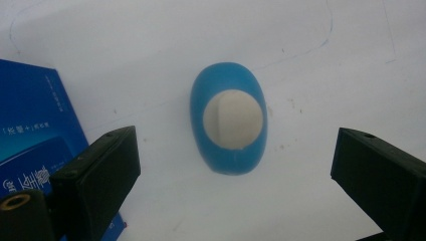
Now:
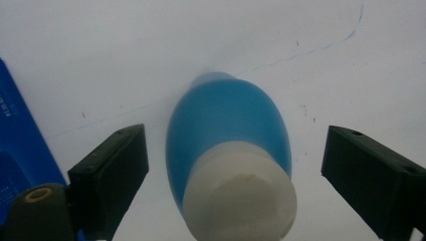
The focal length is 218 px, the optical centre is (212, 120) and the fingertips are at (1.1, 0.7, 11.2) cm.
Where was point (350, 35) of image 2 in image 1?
[324, 43]
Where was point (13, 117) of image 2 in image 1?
[64, 112]
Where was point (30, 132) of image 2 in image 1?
[75, 124]
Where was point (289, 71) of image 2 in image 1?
[277, 71]
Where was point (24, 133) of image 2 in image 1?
[71, 124]
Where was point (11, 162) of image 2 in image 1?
[63, 142]
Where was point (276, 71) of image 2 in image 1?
[267, 72]
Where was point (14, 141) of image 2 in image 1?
[65, 128]
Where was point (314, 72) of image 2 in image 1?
[298, 72]
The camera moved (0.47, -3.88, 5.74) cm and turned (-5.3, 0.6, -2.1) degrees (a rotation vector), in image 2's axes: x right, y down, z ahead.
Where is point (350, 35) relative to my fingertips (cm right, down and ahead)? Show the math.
Match in image 1: (324, 43)
Lens distortion: small
With the camera's turn undone = (324, 43) rotated by (5.3, -0.6, 2.1) degrees = (328, 24)
Shift in x = 328 − 350 = -22 px
Pixels from centre = 328 − 212 = 116 px
Depth = (focal length × move right − pixels from centre × move ahead) ÷ shift = (218 × 0.47 − 116 × 5.74) ÷ (-22) = (102.46 − 665.84) ÷ (-22) = -563.38 ÷ (-22) = 25.6 cm
Right of the camera ≈ 16.4 cm
Down from the camera ≈ -10.0 cm
From the fingertips = (right, down, depth) − fingertips = (16.4, -10.0, 25.6) − (1.1, 0.7, 11.2) = (15.3, -10.7, 14.4) cm
Between the fingers? no
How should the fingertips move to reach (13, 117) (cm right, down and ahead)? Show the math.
Match in image 1: (64, 112)
Lens distortion: small
With the camera's turn undone = (64, 112) rotated by (5.3, -0.6, 2.1) degrees = (60, 86)
Shift in x = 60 − 13 = 47 px
Pixels from centre = 60 − 212 = -152 px
Depth = (focal length × move right − pixels from centre × move ahead) ÷ shift = (218 × 0.47 − (-152) × 5.74) ÷ 47 = (102.46 − (-872.48)) ÷ 47 = 974.94 ÷ 47 = 20.7 cm
Right of the camera = (x − centre x) × depth ÷ focal length = (13 − 212) × 20.7 ÷ 218 = -18.9 cm
Down from the camera = (y − centre y) × depth ÷ focal length = (117 − 120) × 20.7 ÷ 218 = -0.3 cm
From the fingertips = (right, down, depth) − fingertips = (-18.9, -0.3, 20.7) − (1.1, 0.7, 11.2) = (-20.0, -1.0, 9.5) cm
Between the fingers? no
